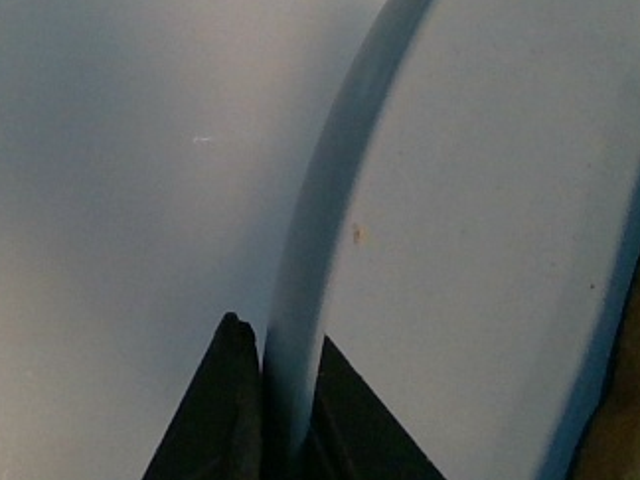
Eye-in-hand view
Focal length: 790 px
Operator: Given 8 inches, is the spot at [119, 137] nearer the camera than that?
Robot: no
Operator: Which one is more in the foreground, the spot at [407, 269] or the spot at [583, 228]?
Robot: spot at [407, 269]
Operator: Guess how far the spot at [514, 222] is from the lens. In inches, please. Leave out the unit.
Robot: 5.6
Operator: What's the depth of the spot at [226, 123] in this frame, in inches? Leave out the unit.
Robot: 17.1
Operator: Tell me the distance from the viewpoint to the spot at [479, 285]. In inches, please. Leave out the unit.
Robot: 5.4
